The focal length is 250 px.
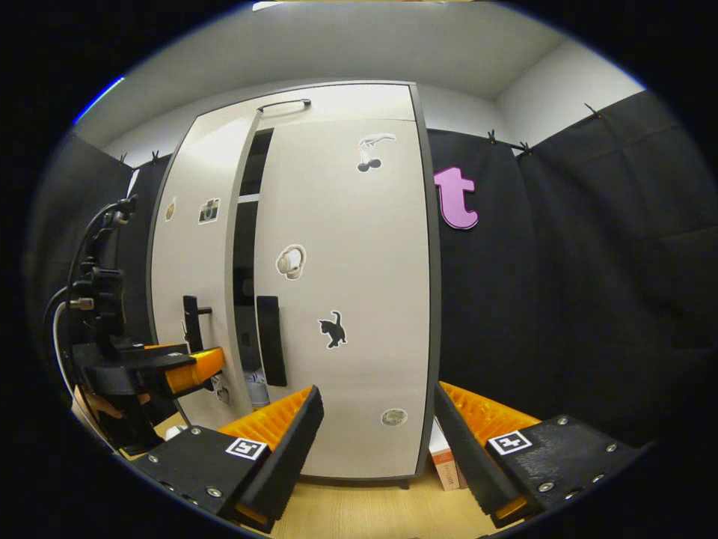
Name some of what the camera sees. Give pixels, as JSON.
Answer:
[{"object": "wooden floor", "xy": [372, 513]}, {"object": "small box", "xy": [443, 457]}, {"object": "white shoe", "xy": [256, 388]}]

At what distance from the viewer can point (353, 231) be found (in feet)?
1.038

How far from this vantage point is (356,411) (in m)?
0.299

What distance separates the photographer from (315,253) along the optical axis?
313mm

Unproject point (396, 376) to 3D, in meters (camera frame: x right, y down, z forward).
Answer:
(0.050, 0.170, 0.303)

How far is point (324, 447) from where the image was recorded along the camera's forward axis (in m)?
0.294

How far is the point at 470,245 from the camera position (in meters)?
0.715

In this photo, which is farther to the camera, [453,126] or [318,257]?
[453,126]

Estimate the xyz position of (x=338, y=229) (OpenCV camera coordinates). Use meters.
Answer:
(-0.028, -0.061, 0.316)

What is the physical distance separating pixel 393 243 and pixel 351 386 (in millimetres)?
234

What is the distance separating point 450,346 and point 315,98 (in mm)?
834

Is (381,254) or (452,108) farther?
(452,108)

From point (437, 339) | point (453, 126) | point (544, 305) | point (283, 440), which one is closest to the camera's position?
point (283, 440)

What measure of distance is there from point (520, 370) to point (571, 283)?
415mm

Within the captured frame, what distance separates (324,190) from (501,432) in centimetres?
34.7

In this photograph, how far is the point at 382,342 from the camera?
306 mm

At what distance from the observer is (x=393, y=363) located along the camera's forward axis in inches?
11.98

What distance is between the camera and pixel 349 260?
1.027 ft
